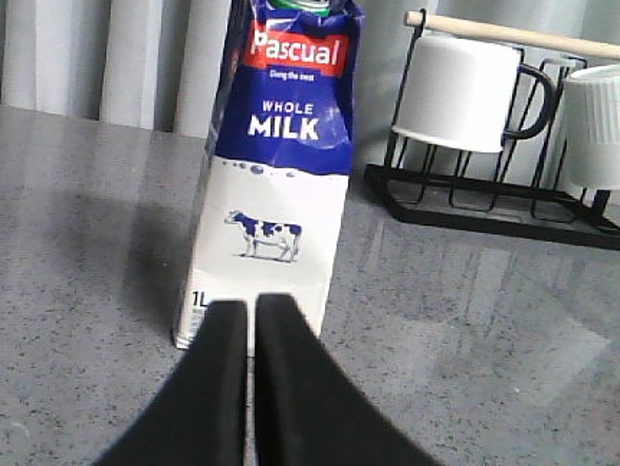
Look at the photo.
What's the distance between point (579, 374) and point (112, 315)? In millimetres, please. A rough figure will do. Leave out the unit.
269
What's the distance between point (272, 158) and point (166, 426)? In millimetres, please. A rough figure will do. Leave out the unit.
252
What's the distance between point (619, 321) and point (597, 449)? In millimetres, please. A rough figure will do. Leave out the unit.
179
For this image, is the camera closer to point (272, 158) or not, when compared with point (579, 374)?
yes
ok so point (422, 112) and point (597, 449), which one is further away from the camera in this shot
point (422, 112)
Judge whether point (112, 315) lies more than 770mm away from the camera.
no
